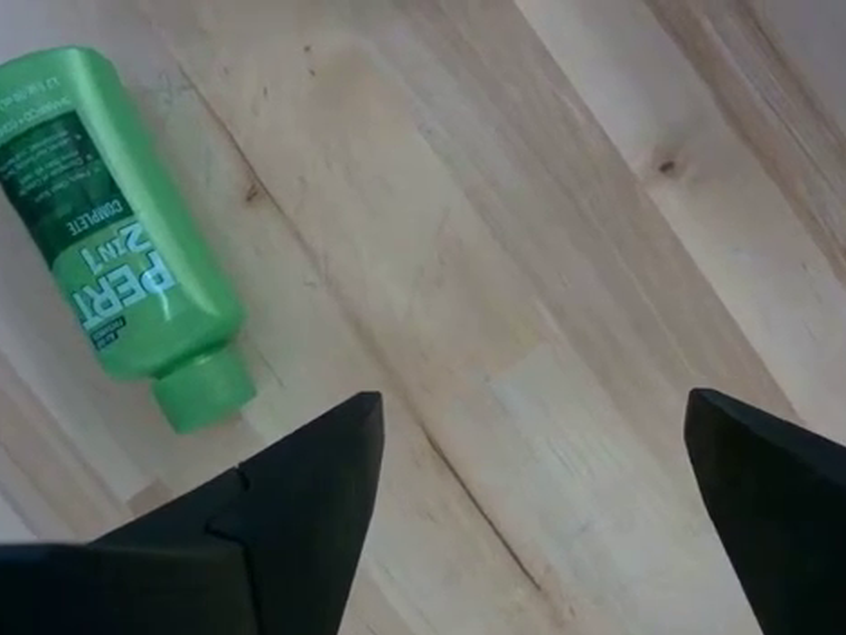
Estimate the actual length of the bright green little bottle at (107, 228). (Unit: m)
0.098 m

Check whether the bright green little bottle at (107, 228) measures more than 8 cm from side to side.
no

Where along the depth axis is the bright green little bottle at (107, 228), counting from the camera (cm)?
14.0 cm

